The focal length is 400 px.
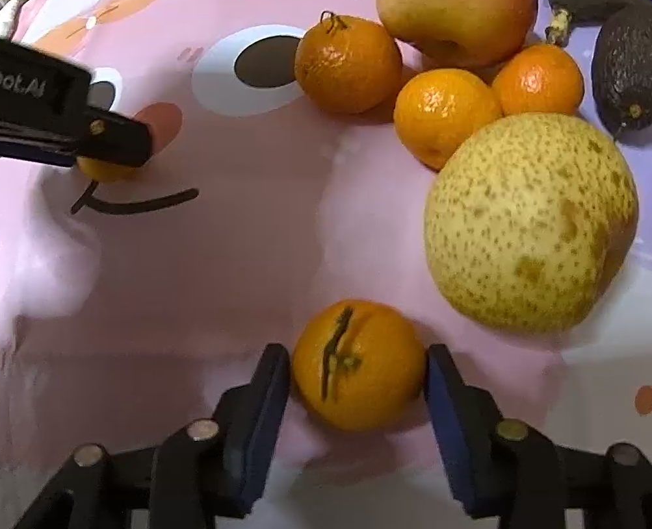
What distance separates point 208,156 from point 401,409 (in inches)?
4.96

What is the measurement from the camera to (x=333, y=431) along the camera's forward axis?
12.5cm

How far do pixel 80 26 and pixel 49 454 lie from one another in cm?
27.6

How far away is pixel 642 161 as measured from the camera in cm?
14.8

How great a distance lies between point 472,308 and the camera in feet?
0.34

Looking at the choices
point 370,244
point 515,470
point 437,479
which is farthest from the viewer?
point 370,244

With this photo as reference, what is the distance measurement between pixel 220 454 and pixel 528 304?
79mm

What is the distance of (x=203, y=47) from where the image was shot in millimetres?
187

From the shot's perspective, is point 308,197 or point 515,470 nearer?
point 515,470

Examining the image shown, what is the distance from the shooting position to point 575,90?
0.12m

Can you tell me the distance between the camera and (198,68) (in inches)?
7.14

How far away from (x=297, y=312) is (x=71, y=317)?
3.90 inches

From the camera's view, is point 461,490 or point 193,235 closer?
point 461,490

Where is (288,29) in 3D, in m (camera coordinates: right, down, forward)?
(-0.022, -0.125, 0.186)

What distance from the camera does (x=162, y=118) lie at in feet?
0.56

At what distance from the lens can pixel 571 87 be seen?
11.9cm

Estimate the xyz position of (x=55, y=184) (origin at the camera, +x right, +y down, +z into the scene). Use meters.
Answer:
(-0.139, -0.039, 0.166)
